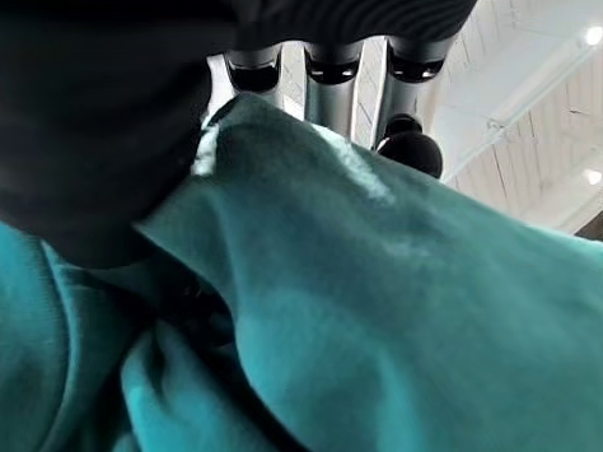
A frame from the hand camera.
Checking: how far is the spot at pixel (351, 211) from my camera right now, in inches? Answer in JSON.
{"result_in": 2.8}
In this picture, how far from the camera is the spot at pixel (370, 15), in inches? Answer in JSON.
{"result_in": 3.0}
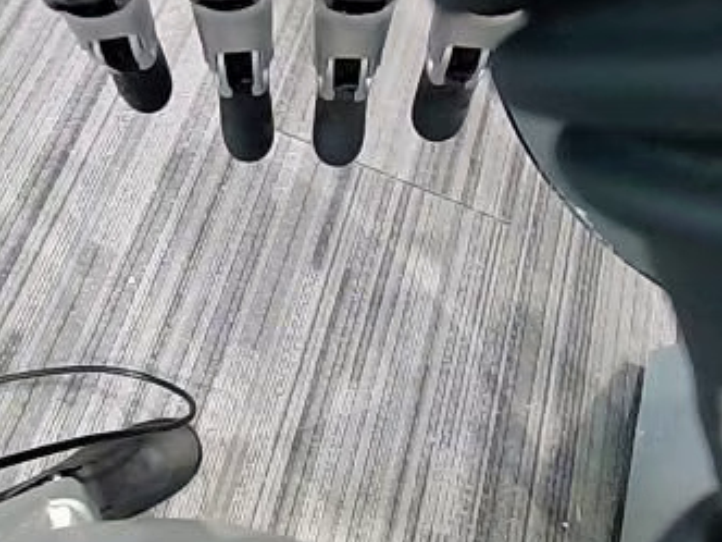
Checking: how far is the spot at pixel (379, 122) from my camera right now, in inches? Answer in JSON.
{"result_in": 26.4}
In this picture, how far from the camera is the spot at pixel (646, 181), in inches? Answer in JSON.
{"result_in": 2.4}
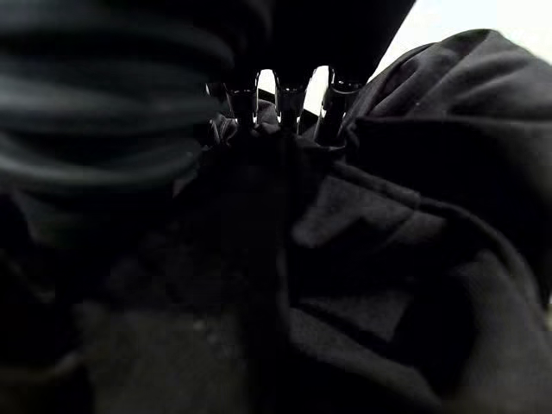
Checking: how far is the spot at pixel (512, 97) from my camera right now, in inches? Answer in JSON.
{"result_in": 2.9}
In this picture, how far from the camera is the spot at pixel (141, 173), in inches? Answer in JSON.
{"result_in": 2.4}
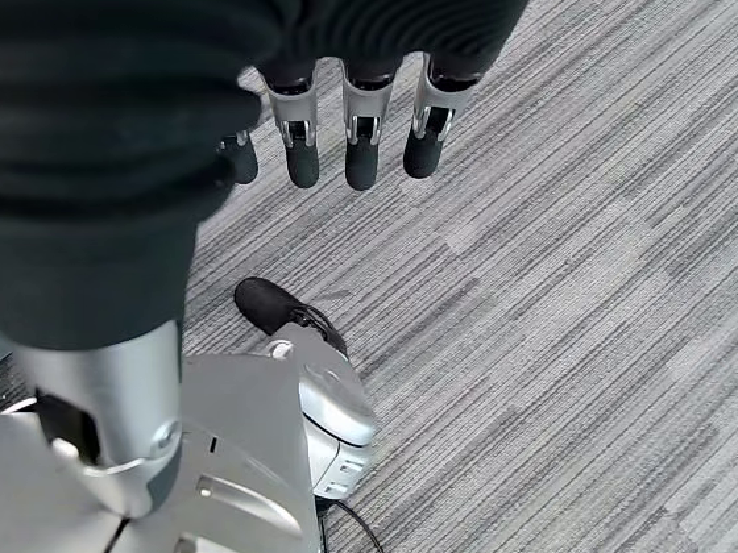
Checking: how far is the spot at pixel (203, 387) from my camera right now, in inches? Answer in JSON.
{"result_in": 7.2}
In this picture, how far from the camera is the spot at pixel (724, 119), in inches? Answer in JSON.
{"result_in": 26.5}
